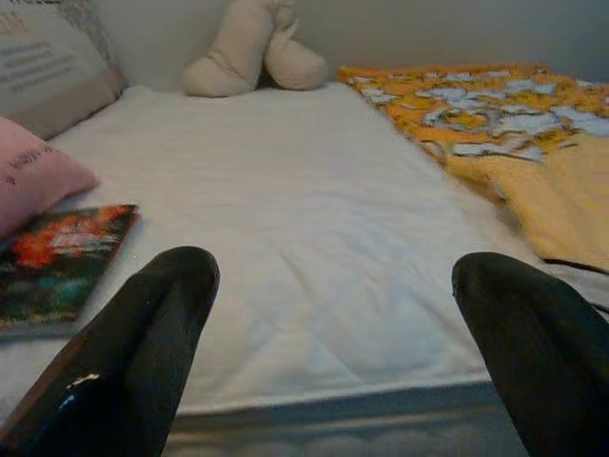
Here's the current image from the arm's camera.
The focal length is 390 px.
- I'd like the distance from the camera to the surface at (595, 96).
1) 179.7 cm 2) 523.5 cm 3) 306.7 cm 4) 105.2 cm
- 4)
- Distance of the surface at (459, 384) from the lens?
1) 36.5 cm 2) 24.0 cm
- 1)
- distance from camera to the surface at (270, 288)?
1) 29.3 cm 2) 14.1 cm 3) 20.3 cm 4) 42.3 cm
- 4)
- Can you measure the surface at (459, 384) to the surface at (349, 346)?
1) 6.5 cm 2) 10.8 cm
- 2)
